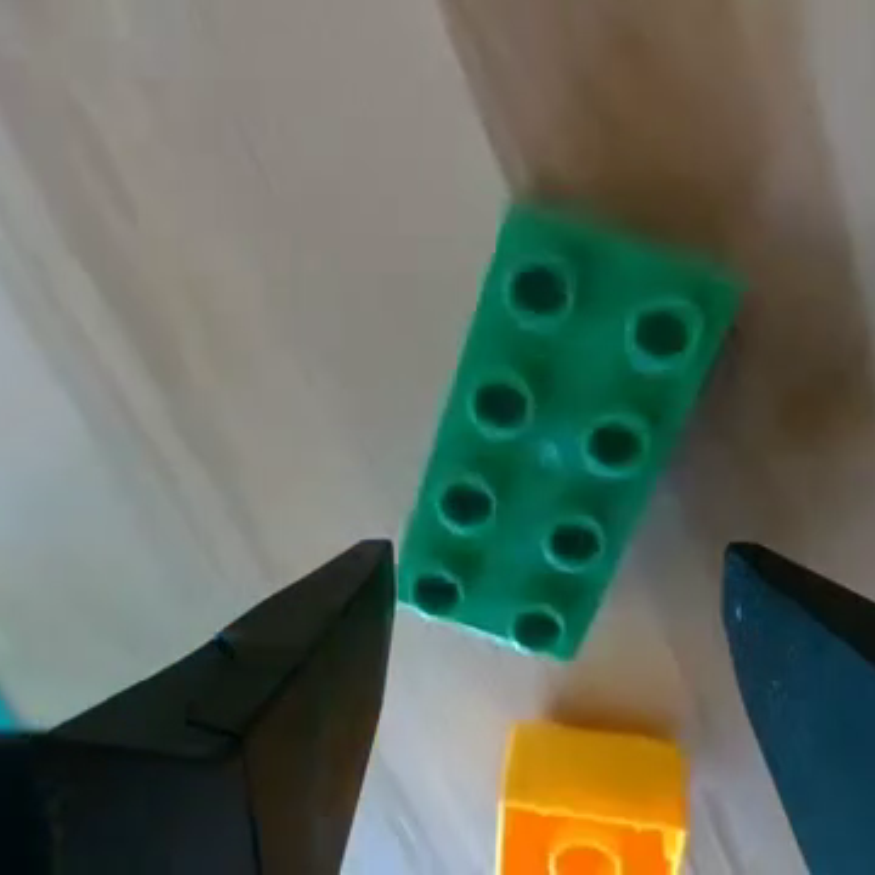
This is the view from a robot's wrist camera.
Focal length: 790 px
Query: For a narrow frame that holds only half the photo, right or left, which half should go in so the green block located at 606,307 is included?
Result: right
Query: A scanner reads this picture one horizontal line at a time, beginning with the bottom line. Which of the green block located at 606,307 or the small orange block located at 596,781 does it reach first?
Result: the small orange block
